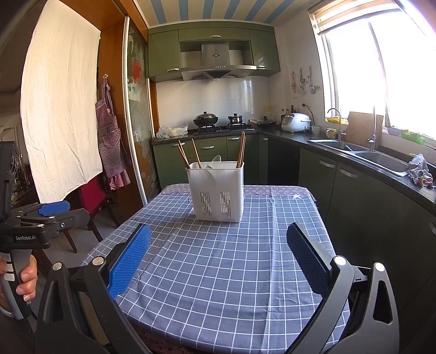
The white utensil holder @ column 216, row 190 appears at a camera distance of 42 cm.
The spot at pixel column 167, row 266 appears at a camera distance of 32 cm.
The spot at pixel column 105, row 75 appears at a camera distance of 104 cm.
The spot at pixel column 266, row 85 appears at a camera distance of 224 cm.
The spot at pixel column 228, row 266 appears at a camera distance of 31 cm.
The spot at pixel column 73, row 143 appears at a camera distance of 82 cm.
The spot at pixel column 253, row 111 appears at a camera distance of 235 cm.
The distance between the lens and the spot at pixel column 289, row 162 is 134 cm.
